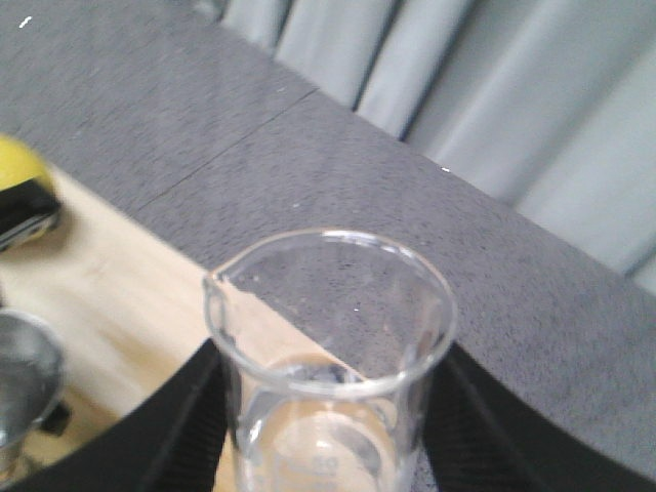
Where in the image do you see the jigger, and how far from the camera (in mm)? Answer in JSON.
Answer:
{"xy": [19, 381], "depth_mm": 143}

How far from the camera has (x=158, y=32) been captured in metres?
0.577

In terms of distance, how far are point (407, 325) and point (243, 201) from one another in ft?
1.149

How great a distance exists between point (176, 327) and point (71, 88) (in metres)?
0.281

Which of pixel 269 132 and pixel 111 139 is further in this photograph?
pixel 269 132

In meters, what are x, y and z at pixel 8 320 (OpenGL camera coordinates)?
(-0.098, -0.026, -0.153)

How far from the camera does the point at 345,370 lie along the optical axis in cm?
11.1

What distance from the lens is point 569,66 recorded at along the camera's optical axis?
1.541ft

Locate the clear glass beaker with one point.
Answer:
[329, 339]

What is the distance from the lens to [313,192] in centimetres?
48.5

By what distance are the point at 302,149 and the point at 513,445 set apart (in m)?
0.470

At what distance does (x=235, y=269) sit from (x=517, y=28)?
0.467m

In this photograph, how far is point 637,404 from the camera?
1.427 ft

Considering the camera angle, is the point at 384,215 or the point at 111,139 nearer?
the point at 111,139

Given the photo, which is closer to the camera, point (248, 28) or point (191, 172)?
point (191, 172)

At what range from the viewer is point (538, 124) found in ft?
1.684

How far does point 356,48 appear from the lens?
0.556 meters

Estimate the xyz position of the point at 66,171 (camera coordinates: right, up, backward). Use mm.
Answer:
(-213, 51, -405)

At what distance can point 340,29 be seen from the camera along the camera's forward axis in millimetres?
548
